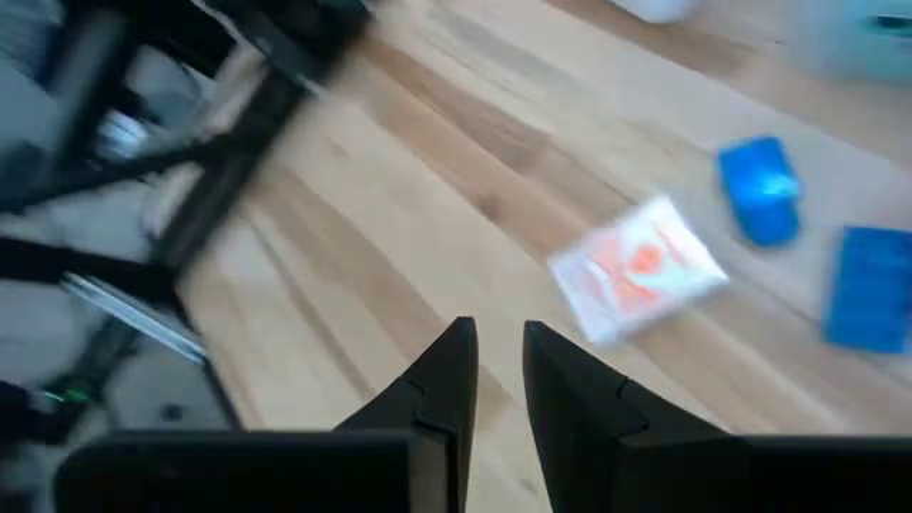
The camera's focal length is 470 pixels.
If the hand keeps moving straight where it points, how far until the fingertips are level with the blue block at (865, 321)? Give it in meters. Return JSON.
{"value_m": 0.117}
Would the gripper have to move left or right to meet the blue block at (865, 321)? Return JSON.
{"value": "right"}
